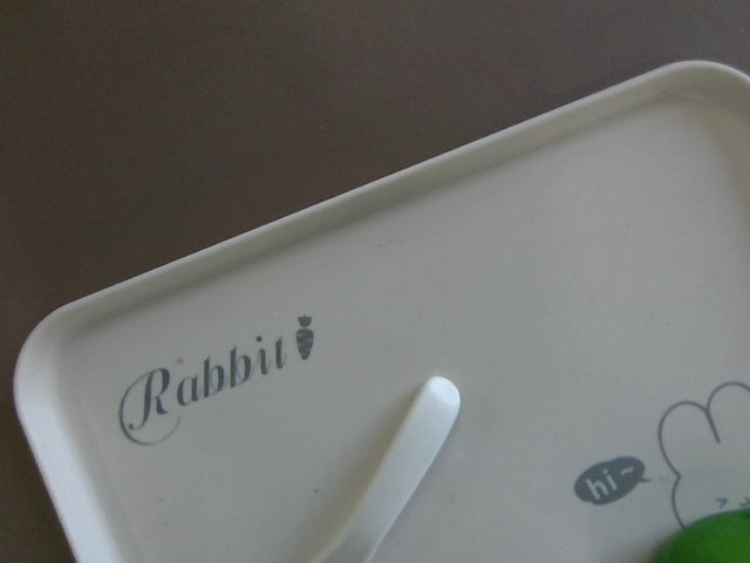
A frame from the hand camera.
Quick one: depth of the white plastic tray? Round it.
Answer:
about 21 centimeters
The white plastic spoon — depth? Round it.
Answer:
about 21 centimeters
